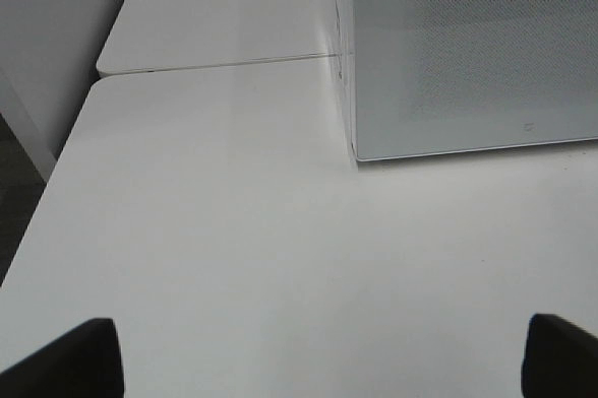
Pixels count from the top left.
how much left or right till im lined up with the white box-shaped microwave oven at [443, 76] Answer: For the fingers to line up with the white box-shaped microwave oven at [443, 76], the hand should shift 11.0 centimeters to the right.
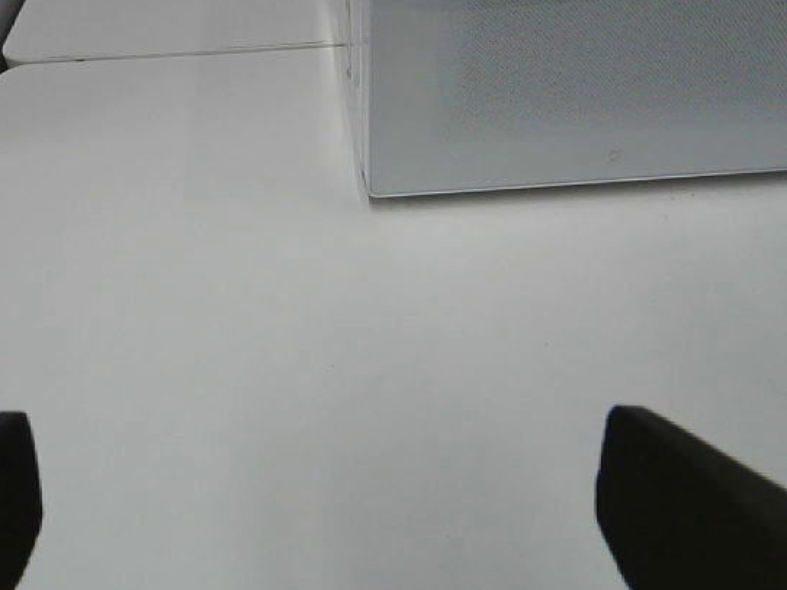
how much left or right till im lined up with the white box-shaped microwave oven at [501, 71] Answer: For the fingers to line up with the white box-shaped microwave oven at [501, 71], the hand should shift 11.4 centimeters to the right.
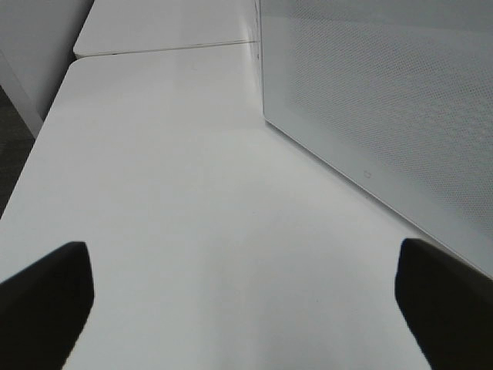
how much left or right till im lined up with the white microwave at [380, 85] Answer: For the fingers to line up with the white microwave at [380, 85], the hand should shift 12.3 centimeters to the right.
